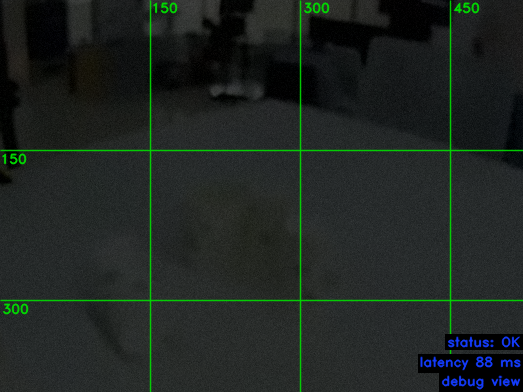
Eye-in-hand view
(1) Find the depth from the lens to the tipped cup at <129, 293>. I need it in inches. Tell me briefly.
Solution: About 11.4 inches from the camera.
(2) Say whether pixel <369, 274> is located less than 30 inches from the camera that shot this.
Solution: Yes
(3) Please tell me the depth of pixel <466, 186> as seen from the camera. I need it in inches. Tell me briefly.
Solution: 29.1 inches from the camera.
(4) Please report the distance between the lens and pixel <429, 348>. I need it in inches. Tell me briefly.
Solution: Maybe 13.1 inches.
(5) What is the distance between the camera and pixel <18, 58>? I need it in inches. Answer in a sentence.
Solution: The camera is 197.1 inches from pixel <18, 58>.
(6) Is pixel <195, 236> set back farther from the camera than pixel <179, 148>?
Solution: No
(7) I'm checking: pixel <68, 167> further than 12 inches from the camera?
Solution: Yes
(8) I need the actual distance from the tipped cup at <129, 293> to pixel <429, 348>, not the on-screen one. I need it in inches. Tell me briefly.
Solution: Roughly 10.5 inches.
